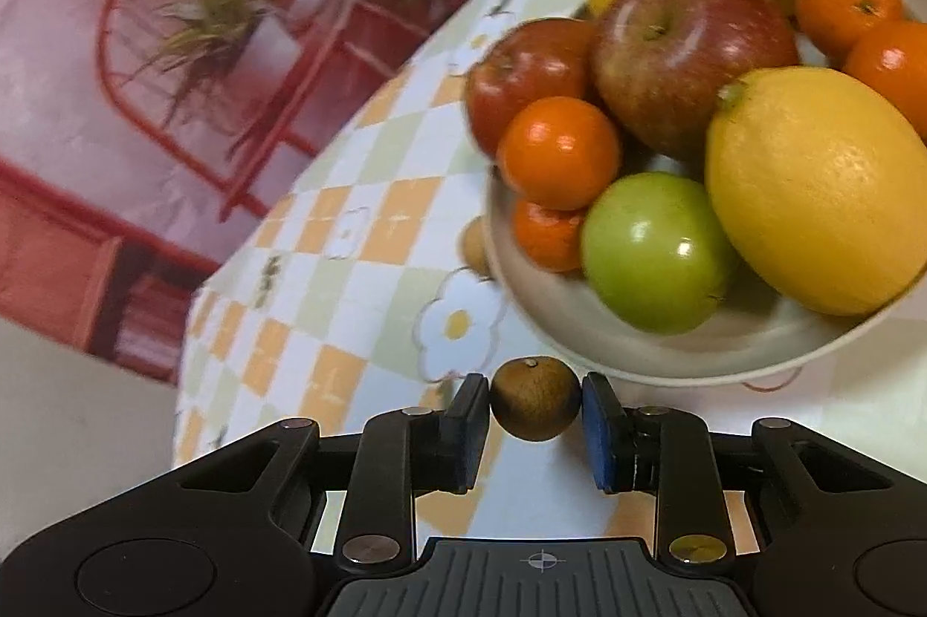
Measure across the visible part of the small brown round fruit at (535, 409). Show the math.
Actual size ~ 2.1 cm
Endpoints: (535, 356), (535, 442)
Size in the image = 442 - 356 = 86 px
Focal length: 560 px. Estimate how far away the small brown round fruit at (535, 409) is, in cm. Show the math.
Distance from the camera = focal length * actual size / size in the image = 560 * 2.1 / 86 = 13.7 cm
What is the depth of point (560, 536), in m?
0.166
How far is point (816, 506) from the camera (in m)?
0.061
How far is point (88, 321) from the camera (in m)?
0.597
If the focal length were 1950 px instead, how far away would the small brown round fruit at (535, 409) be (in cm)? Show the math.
Distance from the camera = focal length * actual size / size in the image = 1950 * 2.1 / 86 = 47.6 cm
